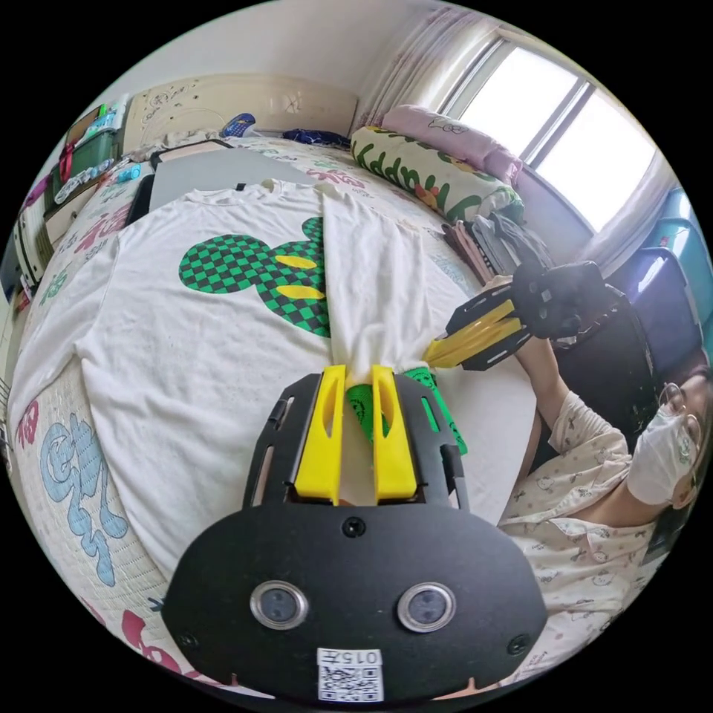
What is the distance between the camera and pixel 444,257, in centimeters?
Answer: 87.1 cm
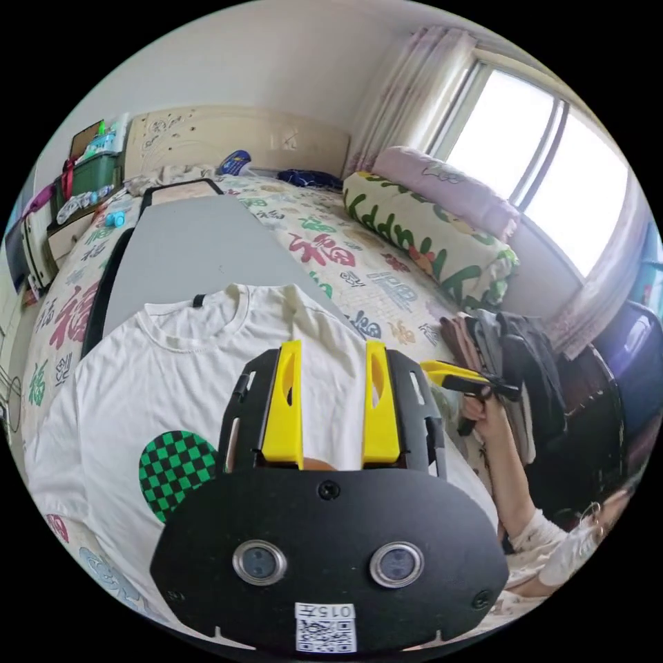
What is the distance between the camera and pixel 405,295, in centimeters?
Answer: 102.8 cm
